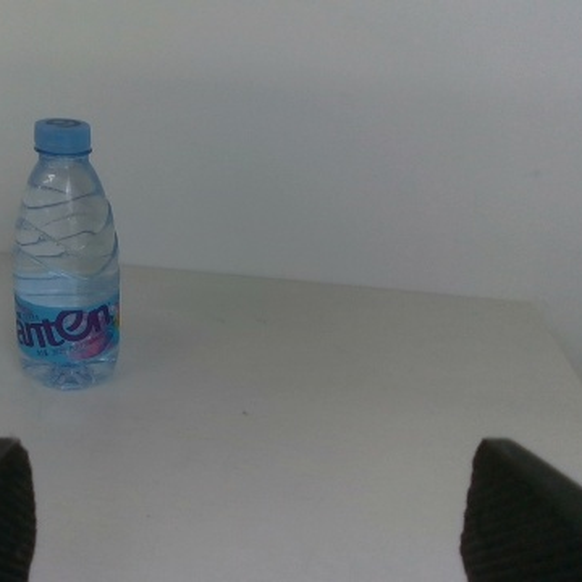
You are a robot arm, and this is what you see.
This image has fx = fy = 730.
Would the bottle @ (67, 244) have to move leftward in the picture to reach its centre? No
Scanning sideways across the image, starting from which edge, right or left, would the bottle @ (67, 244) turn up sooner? Left
